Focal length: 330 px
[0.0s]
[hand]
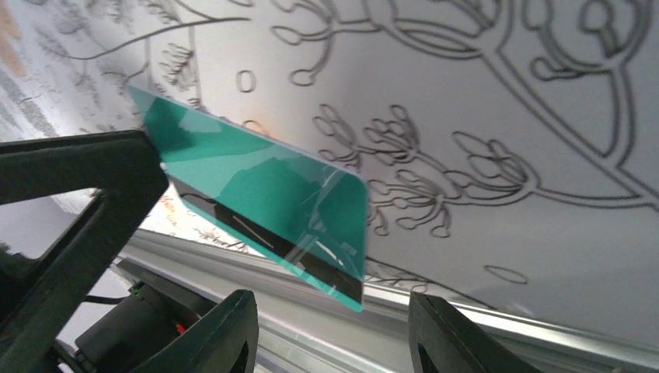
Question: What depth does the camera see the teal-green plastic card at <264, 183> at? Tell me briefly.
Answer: 8.8 cm from the camera.

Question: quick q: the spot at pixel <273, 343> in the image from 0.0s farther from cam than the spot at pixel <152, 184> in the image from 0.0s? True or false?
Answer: true

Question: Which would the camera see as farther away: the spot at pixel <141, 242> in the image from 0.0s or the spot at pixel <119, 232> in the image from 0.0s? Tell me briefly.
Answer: The farther one is the spot at pixel <141, 242> in the image from 0.0s.

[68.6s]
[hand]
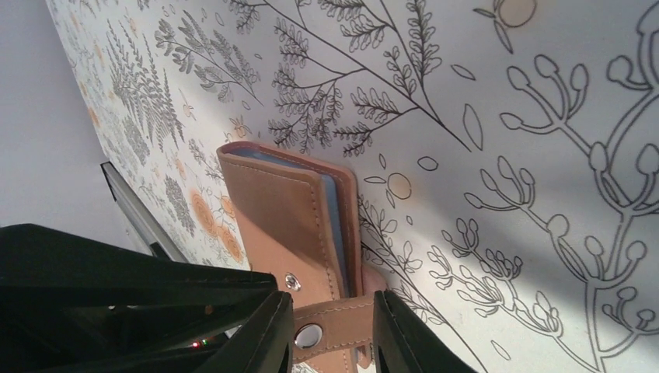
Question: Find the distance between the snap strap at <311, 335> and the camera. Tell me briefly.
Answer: Looks like 11.3 cm.

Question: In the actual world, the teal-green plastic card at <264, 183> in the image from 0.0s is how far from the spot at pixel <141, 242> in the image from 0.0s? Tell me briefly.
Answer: They're about 25.1 cm apart.

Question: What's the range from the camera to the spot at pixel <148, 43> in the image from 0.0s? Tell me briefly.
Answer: Roughly 8.2 cm from the viewpoint.

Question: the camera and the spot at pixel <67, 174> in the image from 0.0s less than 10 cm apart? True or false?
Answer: true

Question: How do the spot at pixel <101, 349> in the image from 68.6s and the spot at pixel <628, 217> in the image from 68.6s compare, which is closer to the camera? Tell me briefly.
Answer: I'd say the spot at pixel <628, 217> in the image from 68.6s.

